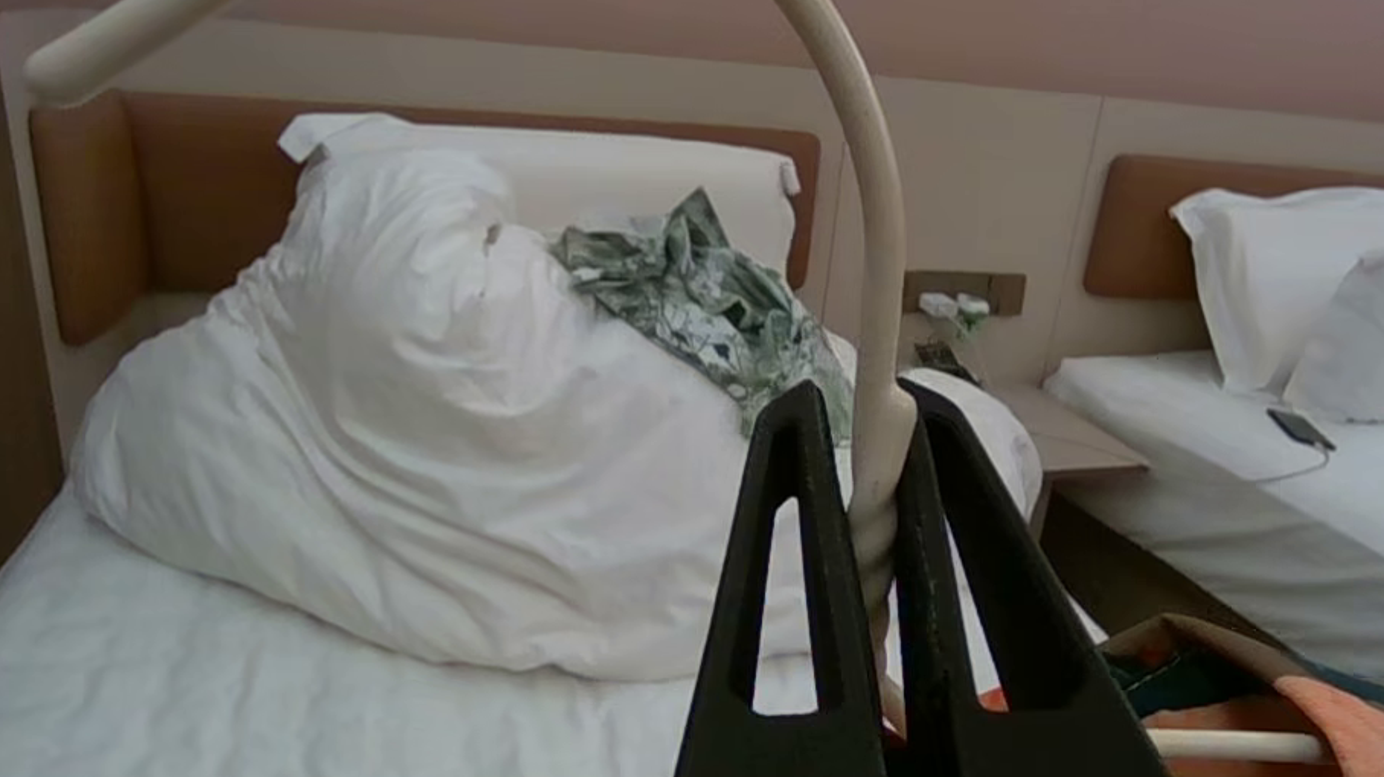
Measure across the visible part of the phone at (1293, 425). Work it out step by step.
Physical size ≈ 12.6 cm
Opposite edges: (1269, 413), (1334, 446)
Size in pixels = √((1334 − 1269)² + (446 − 413)²) = 73 px
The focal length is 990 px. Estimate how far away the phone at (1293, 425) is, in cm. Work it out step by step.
Distance from the camera = focal length × physical size ÷ size in pixels = 990 × 12.6 ÷ 73 = 170.9 cm
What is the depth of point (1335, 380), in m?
1.881
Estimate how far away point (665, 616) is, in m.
0.956
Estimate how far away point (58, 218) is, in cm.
120.1
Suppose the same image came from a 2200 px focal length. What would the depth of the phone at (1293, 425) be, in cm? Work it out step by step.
Distance from the camera = focal length × physical size ÷ size in pixels = 2200 × 12.6 ÷ 73 = 379.7 cm
